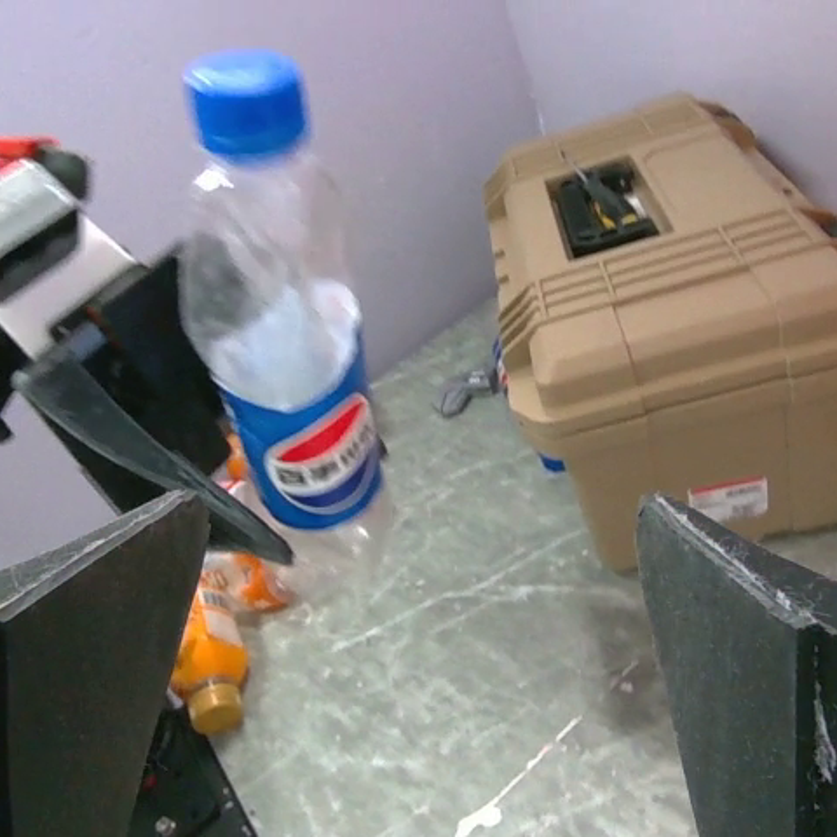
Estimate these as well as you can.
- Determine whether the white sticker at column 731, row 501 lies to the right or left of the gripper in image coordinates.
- right
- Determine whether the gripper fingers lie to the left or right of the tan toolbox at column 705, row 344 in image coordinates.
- left
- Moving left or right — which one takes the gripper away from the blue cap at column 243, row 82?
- right
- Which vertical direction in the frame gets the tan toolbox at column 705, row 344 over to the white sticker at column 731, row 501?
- down
